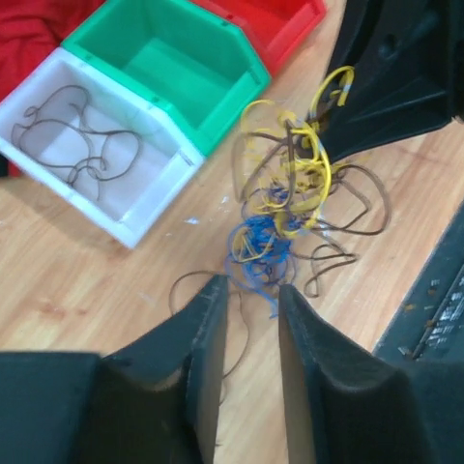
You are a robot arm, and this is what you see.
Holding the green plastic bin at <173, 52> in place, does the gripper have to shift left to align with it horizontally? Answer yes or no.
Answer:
yes
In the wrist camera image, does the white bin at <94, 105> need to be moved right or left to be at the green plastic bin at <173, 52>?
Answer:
right
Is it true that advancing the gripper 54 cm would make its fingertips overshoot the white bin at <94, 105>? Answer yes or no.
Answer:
yes
